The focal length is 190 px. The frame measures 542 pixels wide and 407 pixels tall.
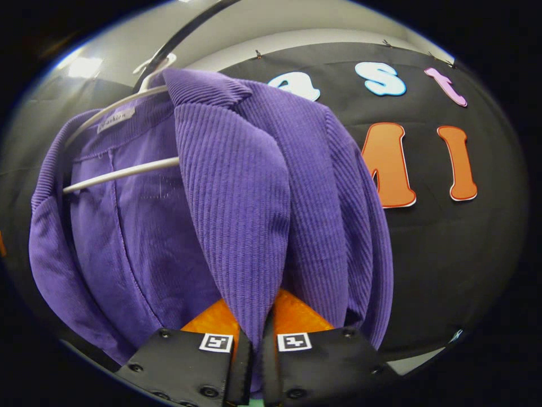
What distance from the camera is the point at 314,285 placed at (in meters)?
0.113

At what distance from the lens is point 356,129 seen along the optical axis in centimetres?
54.5

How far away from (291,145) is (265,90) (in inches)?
2.67

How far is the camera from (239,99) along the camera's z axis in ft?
0.379

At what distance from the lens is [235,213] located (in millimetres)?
92

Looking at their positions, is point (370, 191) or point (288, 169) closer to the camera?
point (288, 169)

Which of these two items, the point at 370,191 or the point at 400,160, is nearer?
the point at 370,191

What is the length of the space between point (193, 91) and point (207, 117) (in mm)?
33

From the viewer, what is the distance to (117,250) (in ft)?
0.436

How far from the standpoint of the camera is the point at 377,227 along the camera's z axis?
0.460ft

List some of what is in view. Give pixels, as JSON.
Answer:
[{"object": "hanger bar", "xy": [121, 175]}]

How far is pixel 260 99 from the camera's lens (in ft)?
0.407

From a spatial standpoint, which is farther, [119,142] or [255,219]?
[119,142]

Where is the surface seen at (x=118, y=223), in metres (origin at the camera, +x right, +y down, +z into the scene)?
(-0.153, 0.021, 0.134)

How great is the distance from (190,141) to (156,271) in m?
0.134

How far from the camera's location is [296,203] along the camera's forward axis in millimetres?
116

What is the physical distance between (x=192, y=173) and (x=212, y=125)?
3.6cm

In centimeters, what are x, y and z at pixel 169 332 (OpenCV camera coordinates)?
(-4.6, 6.8, 5.4)
